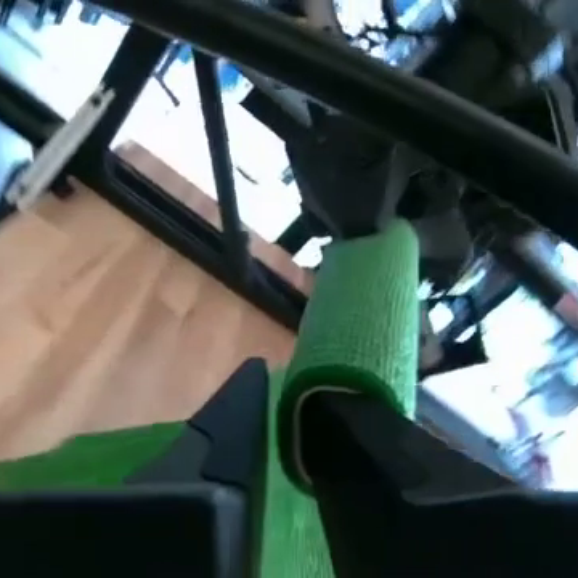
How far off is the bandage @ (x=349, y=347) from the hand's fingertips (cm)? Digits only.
2.3
